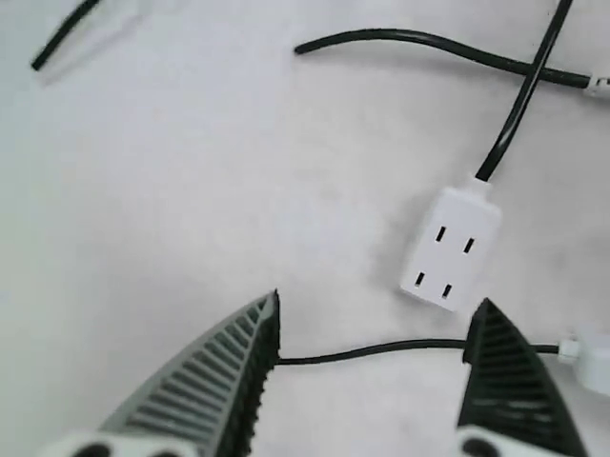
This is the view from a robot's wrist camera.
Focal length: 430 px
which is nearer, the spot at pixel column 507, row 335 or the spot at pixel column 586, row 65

spot at pixel column 507, row 335

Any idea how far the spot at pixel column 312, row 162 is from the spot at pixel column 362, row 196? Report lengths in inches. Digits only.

1.0

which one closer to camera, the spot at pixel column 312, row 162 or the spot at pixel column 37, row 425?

spot at pixel column 312, row 162

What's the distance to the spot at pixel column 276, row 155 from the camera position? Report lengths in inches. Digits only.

7.3

